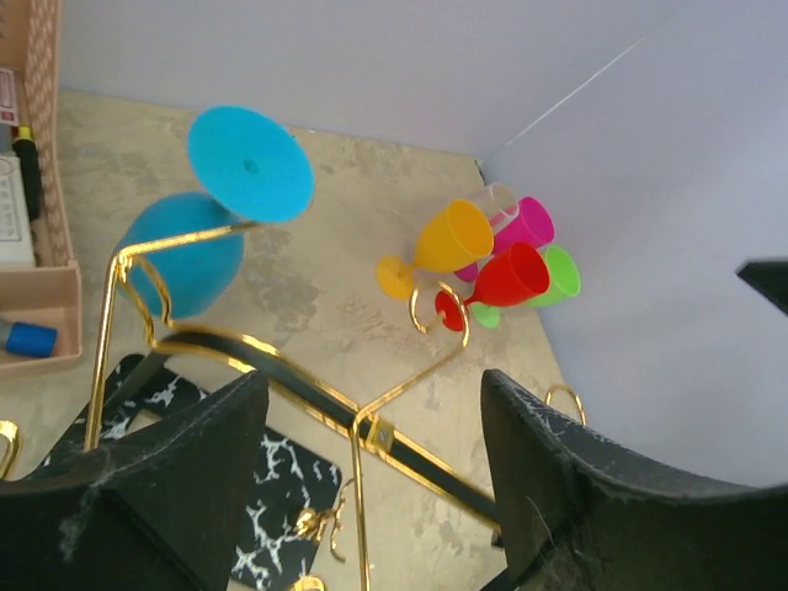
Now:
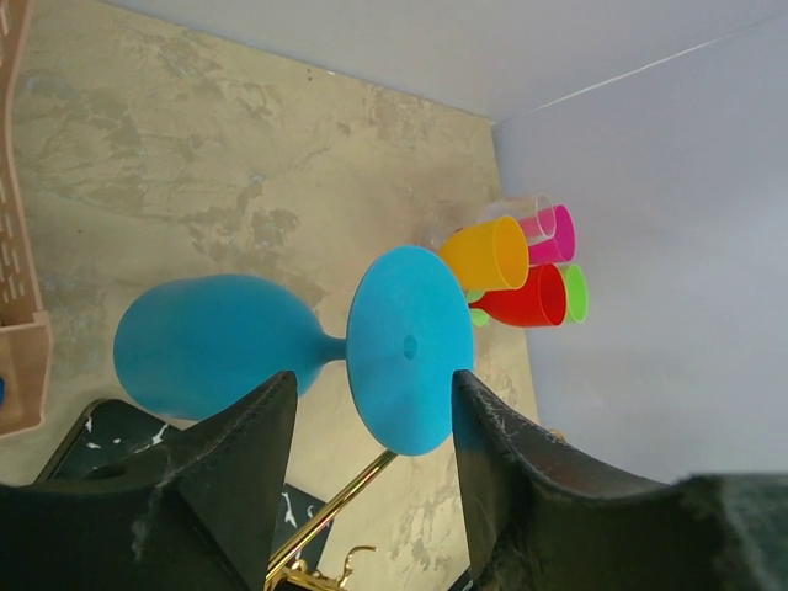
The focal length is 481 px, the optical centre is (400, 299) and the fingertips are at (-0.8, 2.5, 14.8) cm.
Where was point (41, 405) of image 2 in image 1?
[79, 340]
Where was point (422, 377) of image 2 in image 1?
[270, 185]
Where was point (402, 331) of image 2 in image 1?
[240, 154]
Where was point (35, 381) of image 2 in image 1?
[74, 320]
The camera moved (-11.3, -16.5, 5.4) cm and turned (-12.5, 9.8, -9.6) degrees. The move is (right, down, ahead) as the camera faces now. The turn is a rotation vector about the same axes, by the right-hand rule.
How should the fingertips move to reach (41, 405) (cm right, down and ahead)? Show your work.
Same point in image 1: (79, 340)
Lens distortion: small
Without the rotation = (79, 340) rotated by (12.5, -9.8, 9.6) degrees = (-58, 162)
Shift in y = 162 - 405 = -243 px
Pixels from centre = 162 - 299 = -137 px
Depth = (focal length × move down - pixels from centre × move ahead) / shift = (481 × (-16.5) - (-137) × 5.4) / (-243) = (-7936.5 - (-739.8)) / (-243) = -7196.7 / (-243) = 29.6 cm
Right of the camera ≈ -22.5 cm
Down from the camera ≈ 6.6 cm
From the fingertips = (right, down, depth) - fingertips = (-22.5, 6.6, 29.6) - (-0.8, 2.5, 14.8) = (-21.7, 4.1, 14.8) cm
Between the fingers? no
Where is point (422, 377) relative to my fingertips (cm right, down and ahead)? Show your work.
Same point in image 1: (270, 185)
Lens distortion: small
Without the rotation = (270, 185) rotated by (12.5, -9.8, 9.6) degrees = (195, 23)
Shift in y = 23 - 377 = -354 px
Pixels from centre = 23 - 299 = -276 px
Depth = (focal length × move down - pixels from centre × move ahead) / shift = (481 × (-16.5) - (-276) × 5.4) / (-354) = (-7936.5 - (-1490.4)) / (-354) = -6446.1 / (-354) = 18.2 cm
Right of the camera = (x - centre x) × depth / focal length = (422 - 400) × 18.2 / 481 = 0.8 cm
Down from the camera = (y - centre y) × depth / focal length = (377 - 299) × 18.2 / 481 = 3.0 cm
From the fingertips = (right, down, depth) - fingertips = (0.8, 3.0, 18.2) - (-0.8, 2.5, 14.8) = (1.6, 0.5, 3.4) cm
Between the fingers? no
